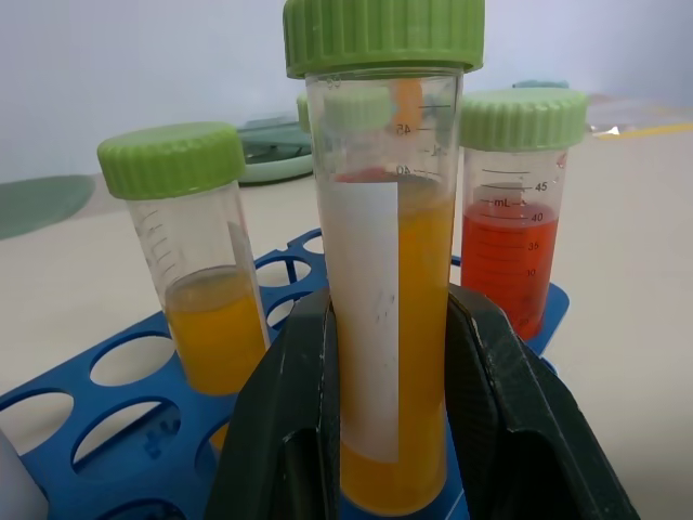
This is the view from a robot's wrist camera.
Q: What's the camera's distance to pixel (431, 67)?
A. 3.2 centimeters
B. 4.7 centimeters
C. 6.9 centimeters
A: C.
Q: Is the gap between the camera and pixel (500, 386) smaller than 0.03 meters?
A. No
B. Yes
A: A.
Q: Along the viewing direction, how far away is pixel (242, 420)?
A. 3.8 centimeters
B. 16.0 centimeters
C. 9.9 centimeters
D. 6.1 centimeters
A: D.
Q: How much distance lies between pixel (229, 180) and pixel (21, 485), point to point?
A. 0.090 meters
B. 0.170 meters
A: A.
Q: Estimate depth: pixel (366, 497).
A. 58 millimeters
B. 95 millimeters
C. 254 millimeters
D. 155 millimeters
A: B.
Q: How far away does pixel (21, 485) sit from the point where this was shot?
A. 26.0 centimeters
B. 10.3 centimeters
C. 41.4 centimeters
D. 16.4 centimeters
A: B.
